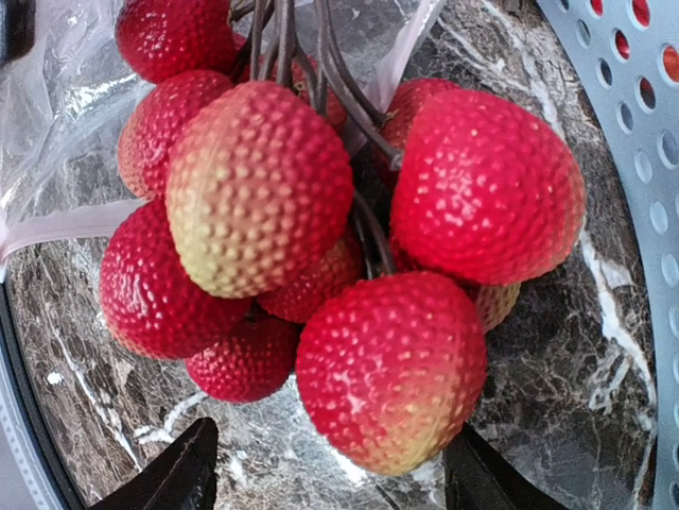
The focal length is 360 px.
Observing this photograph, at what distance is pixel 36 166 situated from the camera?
0.686 feet

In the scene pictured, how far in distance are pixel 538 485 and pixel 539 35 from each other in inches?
6.52

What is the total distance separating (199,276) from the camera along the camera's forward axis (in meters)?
0.067

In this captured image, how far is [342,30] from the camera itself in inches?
5.12

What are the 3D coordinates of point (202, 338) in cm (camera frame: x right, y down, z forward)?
(-2.9, 1.9, 7.8)

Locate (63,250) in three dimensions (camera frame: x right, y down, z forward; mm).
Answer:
(-168, -3, 187)

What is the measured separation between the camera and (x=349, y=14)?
0.129 m

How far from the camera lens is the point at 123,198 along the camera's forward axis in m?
0.167

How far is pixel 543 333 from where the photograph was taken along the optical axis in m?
0.103

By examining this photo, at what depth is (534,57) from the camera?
0.105 meters

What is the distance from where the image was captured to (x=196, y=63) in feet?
0.291

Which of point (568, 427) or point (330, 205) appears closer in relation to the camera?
point (330, 205)

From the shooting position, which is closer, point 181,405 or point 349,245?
point 349,245

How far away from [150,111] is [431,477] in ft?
0.485

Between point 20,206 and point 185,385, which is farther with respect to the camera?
point 20,206

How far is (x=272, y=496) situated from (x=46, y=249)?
0.210m

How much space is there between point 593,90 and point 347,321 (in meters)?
0.107
